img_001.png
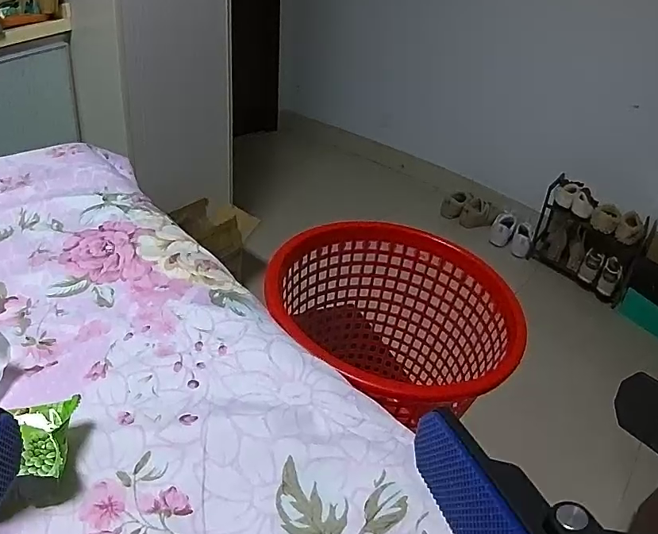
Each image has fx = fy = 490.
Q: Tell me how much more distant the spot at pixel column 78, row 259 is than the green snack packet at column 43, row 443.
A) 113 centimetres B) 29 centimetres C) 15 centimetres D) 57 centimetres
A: C) 15 centimetres
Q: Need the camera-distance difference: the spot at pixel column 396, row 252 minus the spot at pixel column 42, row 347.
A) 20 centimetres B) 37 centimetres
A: A) 20 centimetres
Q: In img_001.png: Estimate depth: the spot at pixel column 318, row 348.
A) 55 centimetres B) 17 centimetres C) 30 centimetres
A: C) 30 centimetres
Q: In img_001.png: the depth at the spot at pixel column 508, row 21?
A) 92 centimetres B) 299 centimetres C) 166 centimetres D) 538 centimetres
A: C) 166 centimetres
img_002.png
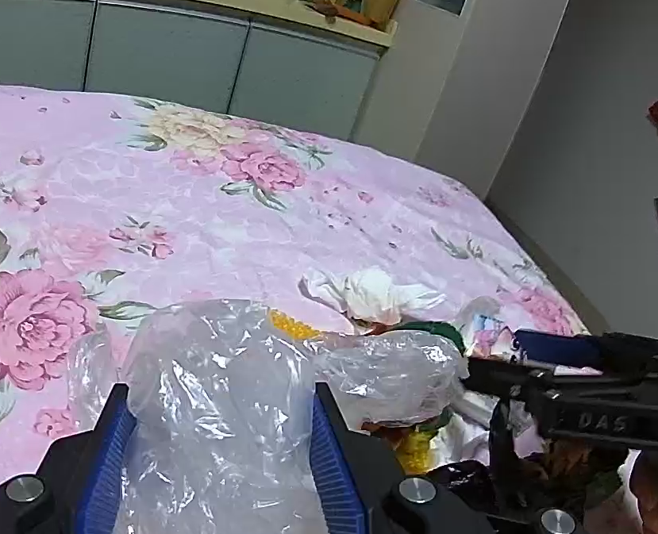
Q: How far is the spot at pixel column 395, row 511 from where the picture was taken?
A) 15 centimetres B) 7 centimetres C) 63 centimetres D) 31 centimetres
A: B) 7 centimetres
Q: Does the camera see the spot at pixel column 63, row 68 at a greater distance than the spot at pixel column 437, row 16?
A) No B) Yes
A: A) No
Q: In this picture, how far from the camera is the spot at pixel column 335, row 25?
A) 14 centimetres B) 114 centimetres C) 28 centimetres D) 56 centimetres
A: B) 114 centimetres
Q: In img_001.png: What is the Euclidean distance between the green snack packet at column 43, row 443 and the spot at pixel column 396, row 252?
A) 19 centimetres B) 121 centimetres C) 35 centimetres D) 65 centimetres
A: C) 35 centimetres
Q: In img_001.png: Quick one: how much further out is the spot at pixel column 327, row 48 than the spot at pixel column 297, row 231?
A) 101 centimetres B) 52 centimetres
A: B) 52 centimetres
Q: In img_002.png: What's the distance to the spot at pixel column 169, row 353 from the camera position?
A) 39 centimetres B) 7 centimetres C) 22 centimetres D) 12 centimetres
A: D) 12 centimetres
